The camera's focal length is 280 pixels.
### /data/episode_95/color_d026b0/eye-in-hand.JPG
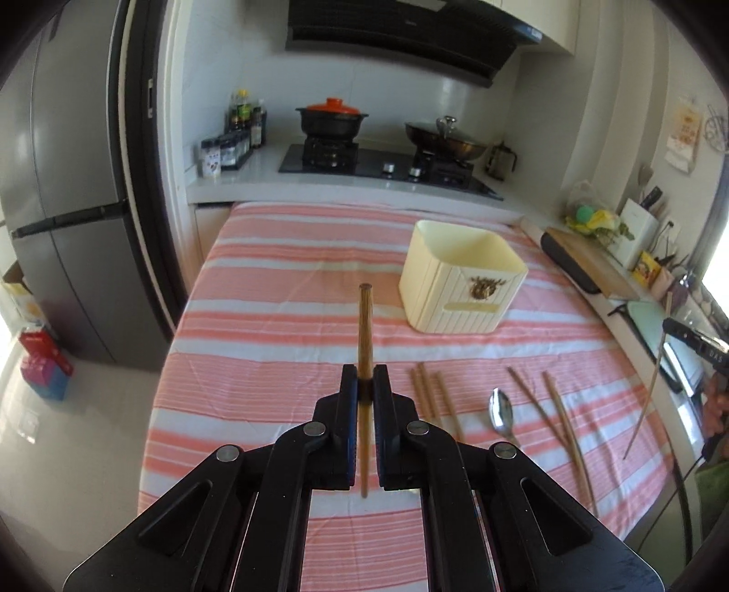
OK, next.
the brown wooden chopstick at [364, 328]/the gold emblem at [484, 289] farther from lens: the gold emblem
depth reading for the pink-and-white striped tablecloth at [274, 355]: 34.2cm
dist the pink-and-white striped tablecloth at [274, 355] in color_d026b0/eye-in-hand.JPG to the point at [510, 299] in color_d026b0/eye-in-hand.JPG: 34.6cm
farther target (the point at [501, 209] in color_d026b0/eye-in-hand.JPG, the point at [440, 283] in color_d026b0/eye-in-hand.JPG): the point at [501, 209] in color_d026b0/eye-in-hand.JPG
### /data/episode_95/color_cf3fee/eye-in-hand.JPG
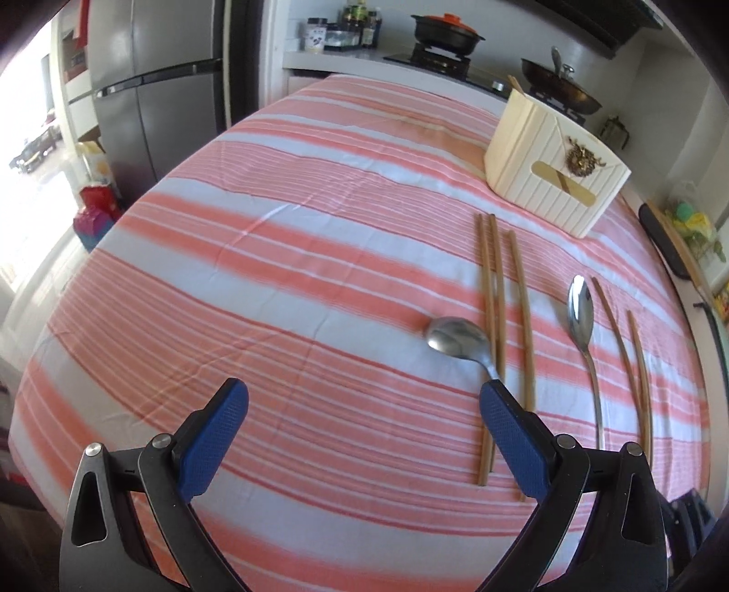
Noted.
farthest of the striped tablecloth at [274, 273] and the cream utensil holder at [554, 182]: the cream utensil holder
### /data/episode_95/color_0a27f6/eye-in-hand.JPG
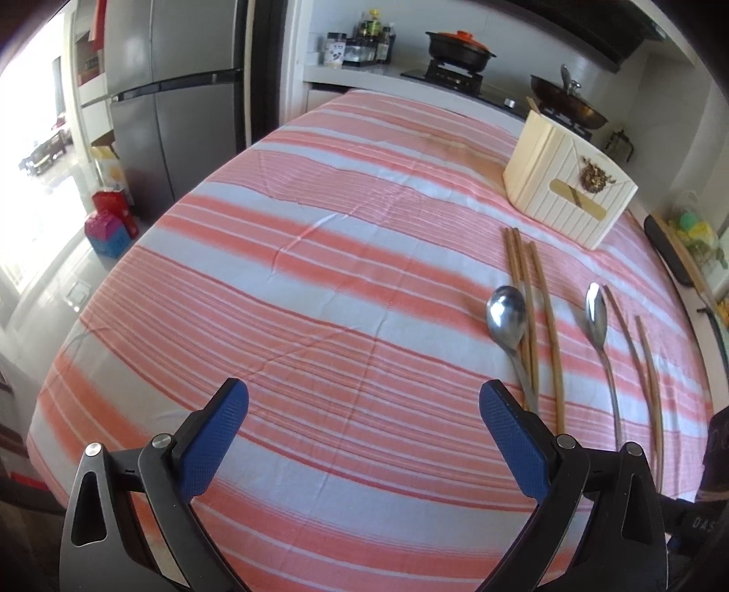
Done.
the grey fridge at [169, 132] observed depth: 72.5cm
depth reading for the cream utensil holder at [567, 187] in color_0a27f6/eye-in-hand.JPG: 25.3cm
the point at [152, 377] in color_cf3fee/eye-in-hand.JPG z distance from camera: 12.2cm
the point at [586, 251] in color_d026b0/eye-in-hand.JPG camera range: 64.1cm
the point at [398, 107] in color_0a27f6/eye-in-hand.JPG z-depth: 50.2cm
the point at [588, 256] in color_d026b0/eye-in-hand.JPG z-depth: 61.7cm
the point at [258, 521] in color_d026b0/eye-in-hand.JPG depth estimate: 3.9cm
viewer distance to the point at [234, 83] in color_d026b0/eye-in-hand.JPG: 77.8cm
